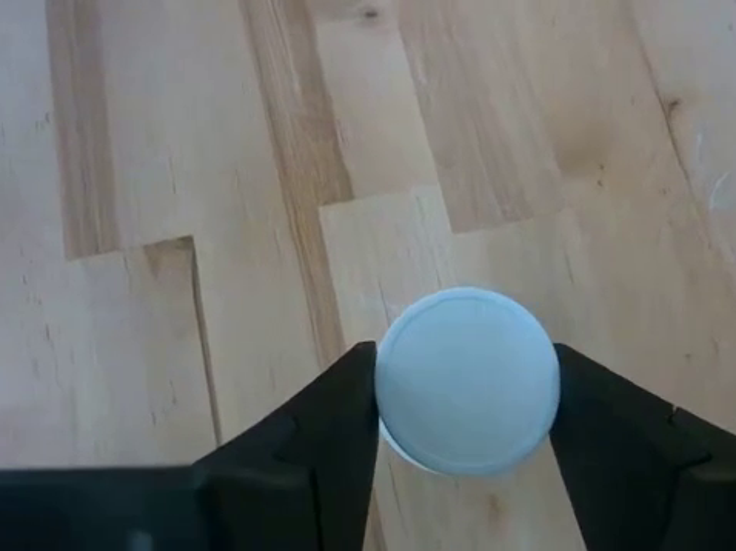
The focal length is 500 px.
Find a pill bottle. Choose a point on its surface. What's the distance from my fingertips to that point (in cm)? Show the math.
Where the fingertips would meet: pixel (463, 365), depth ≈ 11.0 cm
Pill bottle: pixel (467, 379), depth ≈ 9.3 cm
Forward = object depth - fingertip depth = 9.3 - 11.0 = -1.7 cm
Right of the fingertips ≈ -0.1 cm
Down from the fingertips ≈ 0.0 cm
Total distance = sqrt(forward^2 + right^2 + down^2) = sqrt((-1.7)^2 + (-0.1)^2 + 0.0^2) = 1.7 cm
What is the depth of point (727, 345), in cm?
16.6
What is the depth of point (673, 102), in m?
0.186
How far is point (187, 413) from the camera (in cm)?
15.8
